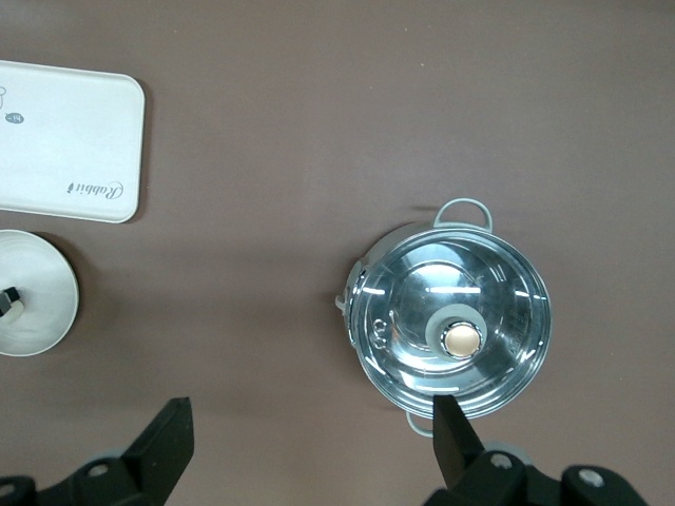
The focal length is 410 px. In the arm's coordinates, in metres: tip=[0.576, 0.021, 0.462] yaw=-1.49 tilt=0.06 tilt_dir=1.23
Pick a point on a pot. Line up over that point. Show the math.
Pot: pixel (444, 339)
Spot straight below the gripper: (347, 266)
Error right in the image ≈ 0.110 m
Error up in the image ≈ -0.059 m
Image right, in the arm's axes = (cos(yaw), sin(yaw)) = (cos(-1.49), sin(-1.49)) = (0.081, -0.997)
Image up, in the arm's axes = (-sin(yaw), cos(yaw)) = (0.997, 0.081)
Move = error right × image right + error up × image up = 0.110 × (0.081, -0.997) + (-0.059) × (0.997, 0.081) = (-0.050, -0.114) m
New position = tip + move = (0.576, 0.021) + (-0.050, -0.114) = (0.526, -0.093) m
Distance to move = √((-0.050)² + (-0.114)²) = 0.124 m
Lined up before moving (within 0.02 m)? 0.124 ≥ 0.02, so no
